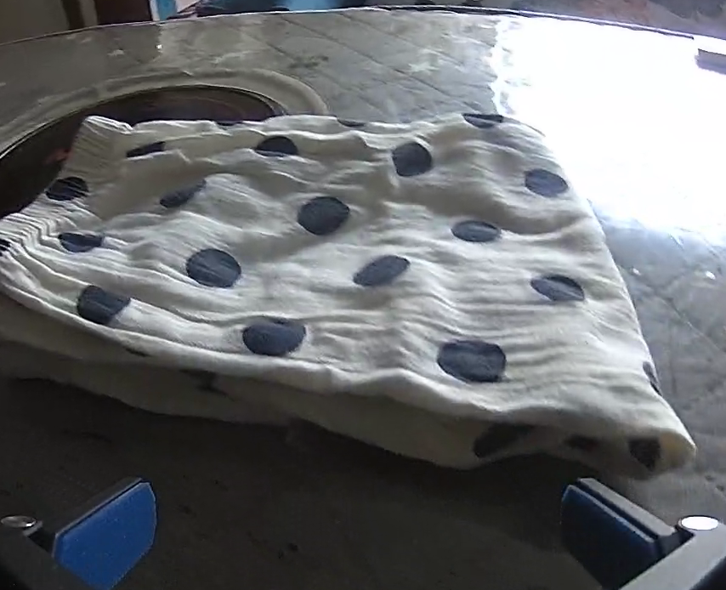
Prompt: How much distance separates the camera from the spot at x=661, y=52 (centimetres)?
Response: 53 centimetres

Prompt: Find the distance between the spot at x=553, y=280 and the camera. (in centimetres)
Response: 23 centimetres

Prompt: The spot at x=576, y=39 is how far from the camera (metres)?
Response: 0.55 metres

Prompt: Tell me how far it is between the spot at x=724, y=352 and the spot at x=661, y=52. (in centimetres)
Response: 42 centimetres

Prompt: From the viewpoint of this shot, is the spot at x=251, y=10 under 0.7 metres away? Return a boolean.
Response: False

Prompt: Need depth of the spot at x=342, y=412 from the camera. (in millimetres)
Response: 195 millimetres

